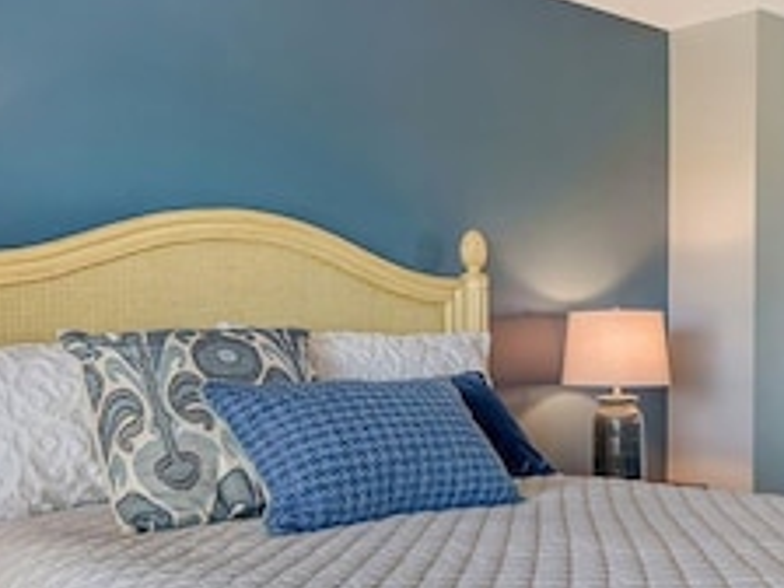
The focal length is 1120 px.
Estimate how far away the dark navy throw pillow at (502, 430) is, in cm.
280.5
